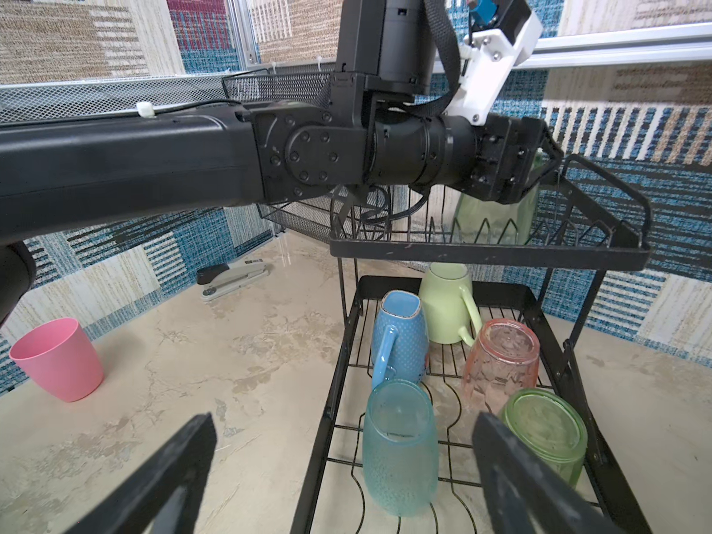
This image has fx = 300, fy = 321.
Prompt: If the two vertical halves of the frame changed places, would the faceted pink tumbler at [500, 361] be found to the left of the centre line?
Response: yes

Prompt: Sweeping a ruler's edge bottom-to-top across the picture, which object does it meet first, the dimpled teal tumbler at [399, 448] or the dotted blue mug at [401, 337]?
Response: the dimpled teal tumbler

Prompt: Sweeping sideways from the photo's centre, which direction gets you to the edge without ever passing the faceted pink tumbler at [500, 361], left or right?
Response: left

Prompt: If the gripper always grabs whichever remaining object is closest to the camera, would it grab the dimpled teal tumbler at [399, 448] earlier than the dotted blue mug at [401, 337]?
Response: yes

